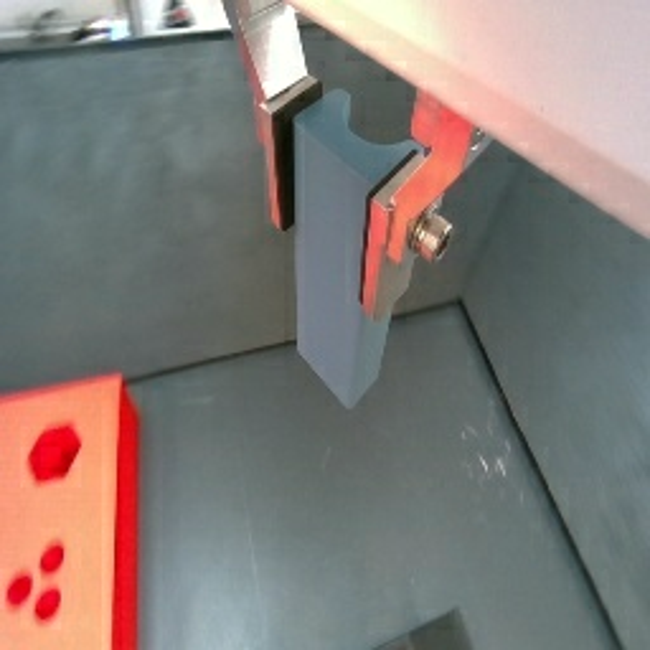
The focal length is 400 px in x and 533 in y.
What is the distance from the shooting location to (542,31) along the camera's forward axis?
60 millimetres

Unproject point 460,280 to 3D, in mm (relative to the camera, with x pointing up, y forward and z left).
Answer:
(35, 419, -152)

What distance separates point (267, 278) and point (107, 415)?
6.24 inches

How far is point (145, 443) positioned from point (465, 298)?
33.0 cm

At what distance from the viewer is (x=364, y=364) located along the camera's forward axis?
178 mm

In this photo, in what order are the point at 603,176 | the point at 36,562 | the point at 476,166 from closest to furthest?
the point at 603,176
the point at 36,562
the point at 476,166

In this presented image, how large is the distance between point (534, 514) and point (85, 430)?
0.36m

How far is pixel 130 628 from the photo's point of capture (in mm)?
269

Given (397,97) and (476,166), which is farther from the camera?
(476,166)

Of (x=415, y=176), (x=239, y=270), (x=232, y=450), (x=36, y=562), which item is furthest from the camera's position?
(x=239, y=270)

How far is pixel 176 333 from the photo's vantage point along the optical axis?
1.187ft

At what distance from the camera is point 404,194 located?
110 millimetres

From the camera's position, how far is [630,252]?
331 mm

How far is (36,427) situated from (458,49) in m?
0.33

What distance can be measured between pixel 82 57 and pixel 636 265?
1.538ft

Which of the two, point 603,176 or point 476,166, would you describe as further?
point 476,166

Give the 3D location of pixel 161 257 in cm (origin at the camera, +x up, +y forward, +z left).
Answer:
(4.4, 34.8, 13.8)

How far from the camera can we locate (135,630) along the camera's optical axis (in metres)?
0.28

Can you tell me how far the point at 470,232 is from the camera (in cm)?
41.1

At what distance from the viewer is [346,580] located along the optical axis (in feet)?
0.99

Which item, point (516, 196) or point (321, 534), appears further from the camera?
point (516, 196)

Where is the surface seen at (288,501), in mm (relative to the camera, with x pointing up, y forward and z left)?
(-109, 326, 24)

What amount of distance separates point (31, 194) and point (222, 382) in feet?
0.64
